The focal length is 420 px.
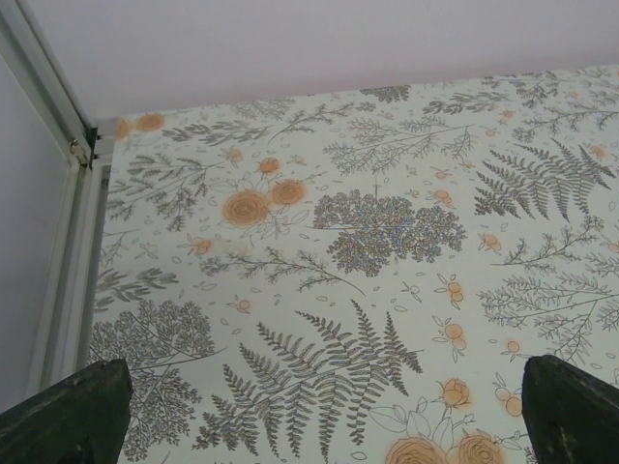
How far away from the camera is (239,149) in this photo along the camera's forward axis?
413 millimetres

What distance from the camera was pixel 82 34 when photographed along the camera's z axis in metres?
0.39

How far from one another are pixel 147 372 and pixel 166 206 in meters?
0.15

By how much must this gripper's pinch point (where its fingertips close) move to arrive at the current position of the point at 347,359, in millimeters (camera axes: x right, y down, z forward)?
(23, 54, 195)

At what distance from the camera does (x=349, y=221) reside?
362mm

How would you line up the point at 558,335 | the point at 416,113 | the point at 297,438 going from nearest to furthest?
the point at 297,438
the point at 558,335
the point at 416,113

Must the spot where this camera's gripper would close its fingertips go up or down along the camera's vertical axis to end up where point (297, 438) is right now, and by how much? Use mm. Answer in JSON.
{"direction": "down", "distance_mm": 95}

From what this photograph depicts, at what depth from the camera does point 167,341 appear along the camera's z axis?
0.30 meters

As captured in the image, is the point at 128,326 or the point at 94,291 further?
the point at 94,291

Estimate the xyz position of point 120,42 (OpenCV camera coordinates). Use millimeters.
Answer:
(-180, -181, 398)

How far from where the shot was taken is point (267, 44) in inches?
16.81

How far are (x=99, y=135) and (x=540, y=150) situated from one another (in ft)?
1.51

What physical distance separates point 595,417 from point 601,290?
1.024 ft

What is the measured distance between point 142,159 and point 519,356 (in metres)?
0.36

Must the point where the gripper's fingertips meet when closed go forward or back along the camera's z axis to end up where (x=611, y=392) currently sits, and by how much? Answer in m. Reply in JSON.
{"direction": "back", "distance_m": 0.025}

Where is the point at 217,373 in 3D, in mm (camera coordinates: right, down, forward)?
(-62, 96, 284)

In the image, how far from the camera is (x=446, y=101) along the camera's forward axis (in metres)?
0.46

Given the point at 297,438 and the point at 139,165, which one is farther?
the point at 139,165

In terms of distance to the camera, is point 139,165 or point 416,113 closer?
point 139,165

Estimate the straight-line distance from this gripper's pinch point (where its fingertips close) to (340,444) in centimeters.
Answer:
19.1

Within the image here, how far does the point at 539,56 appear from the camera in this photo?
49.5 cm

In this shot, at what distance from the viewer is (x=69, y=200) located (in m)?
0.43

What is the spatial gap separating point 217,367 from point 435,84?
1.269 feet

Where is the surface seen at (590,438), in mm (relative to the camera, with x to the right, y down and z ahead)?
(49, 36, 71)

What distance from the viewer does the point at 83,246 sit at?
372 millimetres

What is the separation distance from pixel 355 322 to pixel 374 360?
3.1 cm

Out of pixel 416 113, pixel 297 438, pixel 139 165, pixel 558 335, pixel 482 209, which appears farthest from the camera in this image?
pixel 416 113
